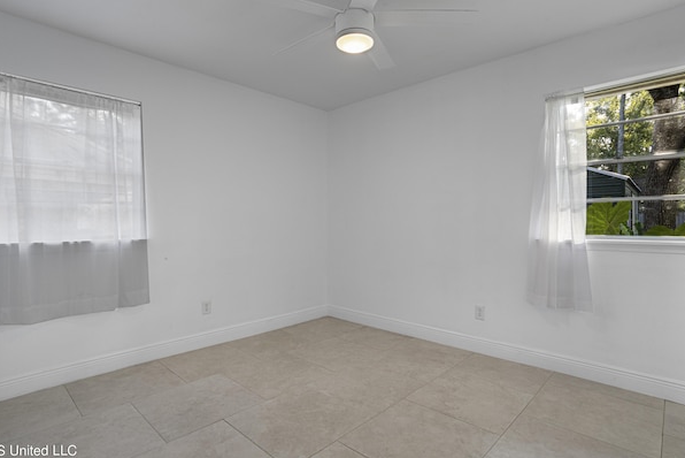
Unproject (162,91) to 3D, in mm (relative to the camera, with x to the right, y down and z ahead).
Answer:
(-1601, -1223, 3194)

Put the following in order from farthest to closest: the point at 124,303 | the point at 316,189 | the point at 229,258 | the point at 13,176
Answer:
the point at 316,189, the point at 229,258, the point at 124,303, the point at 13,176

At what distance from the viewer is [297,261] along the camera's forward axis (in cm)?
435

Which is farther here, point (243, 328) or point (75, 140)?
point (243, 328)

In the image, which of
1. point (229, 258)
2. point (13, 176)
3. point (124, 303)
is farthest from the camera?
point (229, 258)

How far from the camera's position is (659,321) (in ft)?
8.14

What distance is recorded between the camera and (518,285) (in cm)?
307

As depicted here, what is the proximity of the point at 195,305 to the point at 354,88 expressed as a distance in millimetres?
2724

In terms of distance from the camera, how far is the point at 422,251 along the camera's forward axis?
12.2 feet

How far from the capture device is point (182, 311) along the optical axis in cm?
335

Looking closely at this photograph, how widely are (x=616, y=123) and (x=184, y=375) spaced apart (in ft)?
12.6

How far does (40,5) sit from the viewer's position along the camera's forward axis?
7.68ft

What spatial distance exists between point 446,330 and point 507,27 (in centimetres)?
264

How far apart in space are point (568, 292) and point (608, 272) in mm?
310

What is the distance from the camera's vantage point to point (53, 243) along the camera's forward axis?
2.63 meters

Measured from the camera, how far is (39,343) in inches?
102

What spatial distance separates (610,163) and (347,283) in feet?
9.43

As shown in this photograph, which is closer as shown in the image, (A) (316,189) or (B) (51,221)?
(B) (51,221)

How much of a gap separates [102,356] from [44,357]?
0.37 meters

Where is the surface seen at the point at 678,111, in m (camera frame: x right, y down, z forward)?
(2.35, -0.82, 2.50)

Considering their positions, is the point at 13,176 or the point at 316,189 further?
the point at 316,189

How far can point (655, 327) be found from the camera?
2493 mm

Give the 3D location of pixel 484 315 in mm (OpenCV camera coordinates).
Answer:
(1292, 789, 3270)
